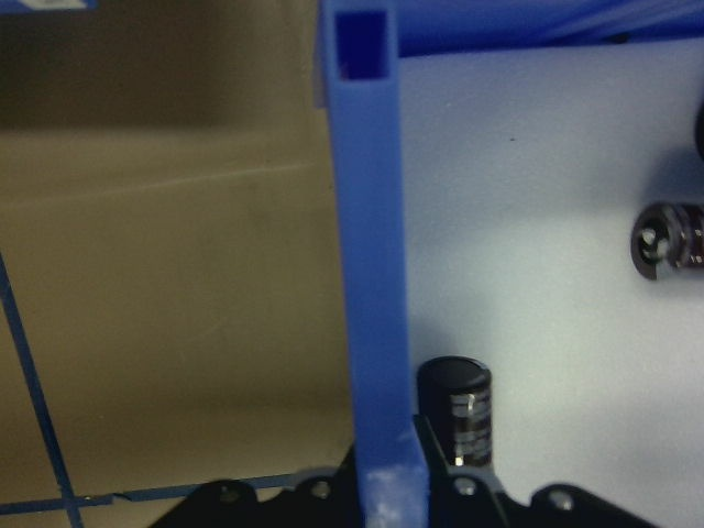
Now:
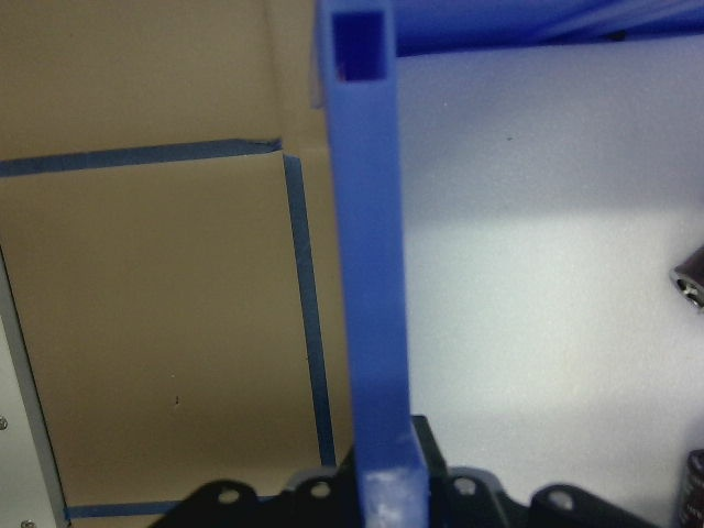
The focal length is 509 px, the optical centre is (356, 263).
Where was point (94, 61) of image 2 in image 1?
out of view
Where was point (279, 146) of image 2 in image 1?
out of view
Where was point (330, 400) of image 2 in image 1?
[53, 419]
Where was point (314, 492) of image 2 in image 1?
on the gripper
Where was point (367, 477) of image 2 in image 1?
moved
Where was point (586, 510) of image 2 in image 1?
on the gripper
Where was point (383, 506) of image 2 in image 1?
moved
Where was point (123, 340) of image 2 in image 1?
out of view
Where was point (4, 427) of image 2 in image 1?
out of view
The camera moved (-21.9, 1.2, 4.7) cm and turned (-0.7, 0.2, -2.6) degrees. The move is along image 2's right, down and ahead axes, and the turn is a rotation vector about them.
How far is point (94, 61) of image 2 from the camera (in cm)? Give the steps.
Match in image 1: out of view, so can't triangulate
Depth by eye ≈ 29.4 cm
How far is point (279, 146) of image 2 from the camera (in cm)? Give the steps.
Match in image 1: out of view, so can't triangulate
Depth by eye ≈ 30.2 cm
